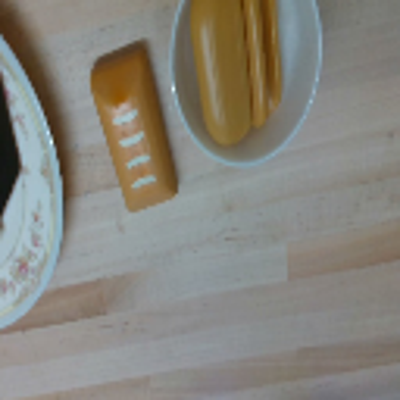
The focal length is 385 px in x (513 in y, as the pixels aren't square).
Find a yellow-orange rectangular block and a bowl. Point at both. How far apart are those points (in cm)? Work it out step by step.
Yellow-orange rectangular block: at (132, 126), depth: about 31.5 cm
Bowl: at (301, 95), depth: about 30.6 cm
Difference across the image: about 13.6 cm
Depth difference = 31.5 - 30.6 = 0.9 cm
Distance = sqrt(difference across the image^2 + depth difference^2) = sqrt(13.6^2 + 0.9^2) = 13.6 cm
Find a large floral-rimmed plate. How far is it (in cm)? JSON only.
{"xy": [23, 204], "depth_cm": 34.6}
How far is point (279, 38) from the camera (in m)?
0.310
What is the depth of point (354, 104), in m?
0.335
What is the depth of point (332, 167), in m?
0.356
